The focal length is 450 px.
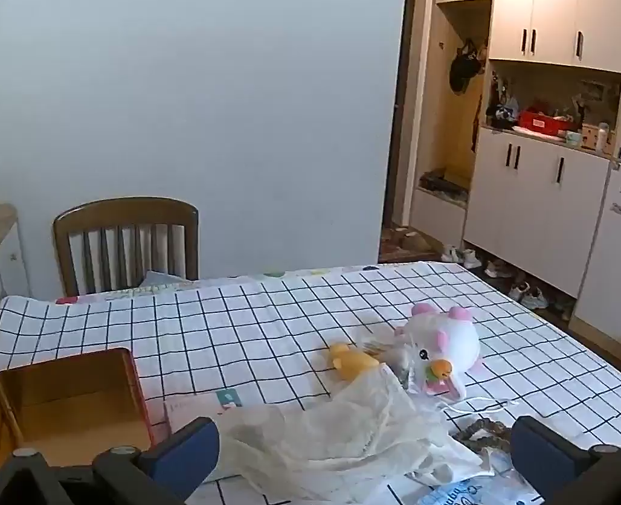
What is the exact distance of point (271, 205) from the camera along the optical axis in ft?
5.039

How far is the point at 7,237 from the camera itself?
103.8cm

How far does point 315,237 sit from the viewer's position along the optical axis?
1.647 m

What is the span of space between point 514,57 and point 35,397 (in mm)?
2861

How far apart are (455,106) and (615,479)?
3560 millimetres

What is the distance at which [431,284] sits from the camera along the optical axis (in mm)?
839

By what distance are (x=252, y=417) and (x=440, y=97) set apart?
3.370 meters

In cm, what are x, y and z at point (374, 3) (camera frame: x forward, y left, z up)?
(141.9, -19.5, 88.9)

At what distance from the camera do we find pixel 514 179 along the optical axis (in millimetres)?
2540

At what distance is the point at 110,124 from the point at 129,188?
21.2 cm

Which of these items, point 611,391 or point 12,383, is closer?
point 12,383

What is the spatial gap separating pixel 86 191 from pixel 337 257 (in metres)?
0.936

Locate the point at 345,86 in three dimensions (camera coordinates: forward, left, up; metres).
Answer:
(1.494, -0.107, 0.577)

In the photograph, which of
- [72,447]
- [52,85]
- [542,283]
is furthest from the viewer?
[542,283]

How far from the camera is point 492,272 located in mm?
2821

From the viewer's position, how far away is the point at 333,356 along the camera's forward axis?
569 millimetres

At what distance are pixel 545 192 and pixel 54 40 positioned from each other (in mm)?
2446

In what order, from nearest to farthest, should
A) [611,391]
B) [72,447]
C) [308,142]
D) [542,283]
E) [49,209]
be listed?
[72,447] → [611,391] → [49,209] → [308,142] → [542,283]

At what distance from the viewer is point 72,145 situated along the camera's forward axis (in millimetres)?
1204

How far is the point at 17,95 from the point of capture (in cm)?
107.7

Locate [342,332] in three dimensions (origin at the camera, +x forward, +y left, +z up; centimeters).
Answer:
(66.0, -4.7, -11.8)

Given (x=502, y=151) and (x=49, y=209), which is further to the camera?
(x=502, y=151)

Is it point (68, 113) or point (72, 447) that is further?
point (68, 113)
